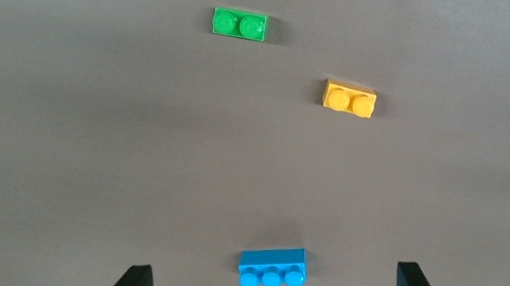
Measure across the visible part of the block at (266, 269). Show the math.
True size ≈ 9.4 cm
Edge pixels: (239, 270), (305, 268)
Size in the image = sqrt((305 - 239)^2 + (270 - 268)^2) = 66 px
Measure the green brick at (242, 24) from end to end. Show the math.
True size ≈ 6.2 cm
Edge pixels: (214, 20), (266, 28)
Size in the image = sqrt((266 - 214)^2 + (28 - 20)^2) = 53 px
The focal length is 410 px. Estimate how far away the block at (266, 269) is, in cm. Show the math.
Distance from the camera = focal length * true size / size in the image = 410 * 9.4 / 66 = 58.4 cm
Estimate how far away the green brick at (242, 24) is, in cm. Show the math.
Distance from the camera = focal length * true size / size in the image = 410 * 6.2 / 53 = 48.0 cm
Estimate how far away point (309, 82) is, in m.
0.55
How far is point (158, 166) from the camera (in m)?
0.58
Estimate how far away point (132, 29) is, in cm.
53.6
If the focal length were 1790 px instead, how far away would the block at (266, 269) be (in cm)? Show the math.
Distance from the camera = focal length * true size / size in the image = 1790 * 9.4 / 66 = 254.9 cm
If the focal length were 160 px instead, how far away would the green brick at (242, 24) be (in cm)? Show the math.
Distance from the camera = focal length * true size / size in the image = 160 * 6.2 / 53 = 18.7 cm
